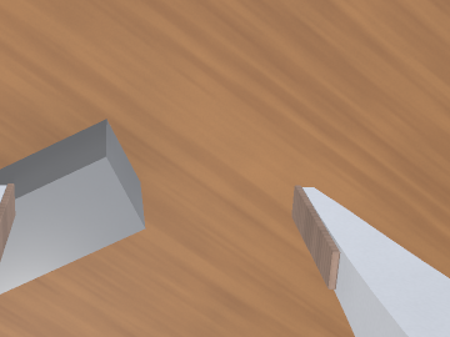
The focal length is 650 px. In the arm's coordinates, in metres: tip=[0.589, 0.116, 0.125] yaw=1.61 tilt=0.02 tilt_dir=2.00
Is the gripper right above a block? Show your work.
Block: pixel (53, 206)
Where the gripper would land: (139, 101)
Error right in the image: about -0.033 m
Error up in the image: about -0.027 m
Image right, in the arm's axes = (cos(yaw), sin(yaw)) = (cos(1.61), sin(1.61)) = (-0.039, 0.999)
Image up, in the arm's axes = (-sin(yaw), cos(yaw)) = (-0.999, -0.039)
Move = error right * image right + error up * image up = -0.033 * (-0.039, 0.999) + (-0.027) * (-0.999, -0.039) = (0.028, -0.032) m
Target = tip + move = (0.589, 0.116) + (0.028, -0.032) = (0.617, 0.084) m
Length of the move = sqrt(0.028^2 + (-0.032)^2) = 0.043 m
Lined up (within 0.02 m)? 0.043 >= 0.02, so no
